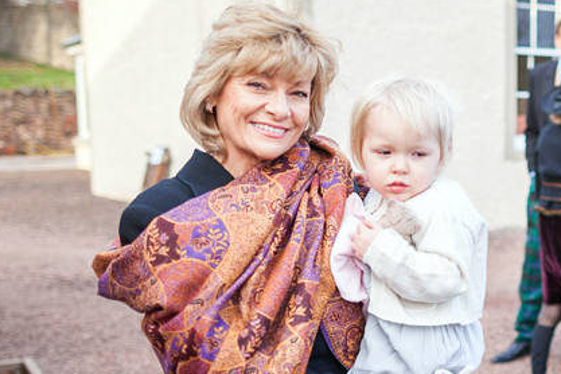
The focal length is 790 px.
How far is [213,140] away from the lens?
165 centimetres

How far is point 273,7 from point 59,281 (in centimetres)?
745

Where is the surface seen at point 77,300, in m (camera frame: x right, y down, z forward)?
(-1.88, 1.08, 7.79)

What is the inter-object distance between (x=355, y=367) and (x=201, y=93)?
0.63 metres

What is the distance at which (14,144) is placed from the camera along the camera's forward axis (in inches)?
1092

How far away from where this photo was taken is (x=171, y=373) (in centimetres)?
147

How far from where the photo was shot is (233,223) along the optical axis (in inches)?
57.2

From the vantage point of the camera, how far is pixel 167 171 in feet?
41.3

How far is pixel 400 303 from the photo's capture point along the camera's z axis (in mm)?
1523

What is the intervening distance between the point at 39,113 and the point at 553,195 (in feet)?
85.4

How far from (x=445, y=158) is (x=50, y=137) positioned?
2822 cm

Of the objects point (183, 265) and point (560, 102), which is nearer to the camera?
point (183, 265)

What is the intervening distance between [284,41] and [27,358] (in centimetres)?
476

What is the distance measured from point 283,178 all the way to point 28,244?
9.87 metres

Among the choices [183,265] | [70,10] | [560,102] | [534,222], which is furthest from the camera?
[70,10]

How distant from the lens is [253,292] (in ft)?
4.66

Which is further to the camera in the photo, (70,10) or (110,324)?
(70,10)

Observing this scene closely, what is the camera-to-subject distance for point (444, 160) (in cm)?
167

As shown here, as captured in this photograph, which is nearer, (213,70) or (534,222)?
(213,70)

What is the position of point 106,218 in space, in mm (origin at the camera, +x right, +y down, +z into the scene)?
(-2634, 508, 12786)

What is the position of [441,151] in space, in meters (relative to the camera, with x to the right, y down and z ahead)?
(0.34, -0.08, 1.65)

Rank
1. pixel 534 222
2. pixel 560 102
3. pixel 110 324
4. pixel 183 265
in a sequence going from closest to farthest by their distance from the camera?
pixel 183 265, pixel 560 102, pixel 534 222, pixel 110 324

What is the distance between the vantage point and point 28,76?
3501cm
